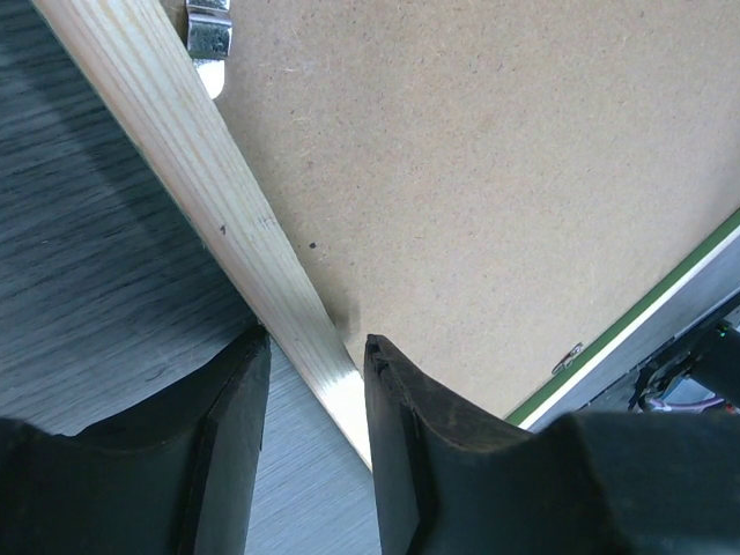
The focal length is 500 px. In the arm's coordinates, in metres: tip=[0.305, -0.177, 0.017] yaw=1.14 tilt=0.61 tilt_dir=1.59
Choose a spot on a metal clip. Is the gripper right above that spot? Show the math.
Metal clip: at (213, 45)
Going straight down, the gripper lands at: (309, 339)
Error right in the image ≈ -0.019 m
Error up in the image ≈ 0.083 m
Image right, in the arm's axes = (cos(yaw), sin(yaw)) = (cos(1.14), sin(1.14)) = (0.418, 0.909)
Image up, in the arm's axes = (-sin(yaw), cos(yaw)) = (-0.909, 0.418)
Move = error right × image right + error up × image up = -0.019 × (0.418, 0.909) + 0.083 × (-0.909, 0.418) = (-0.083, 0.017) m
Goal = tip + move = (0.305, -0.177) + (-0.083, 0.017) = (0.222, -0.160) m
Distance to move = √((-0.083)² + 0.017²) = 0.085 m
Lined up (within 0.02 m)? 0.085 ≥ 0.02, so no
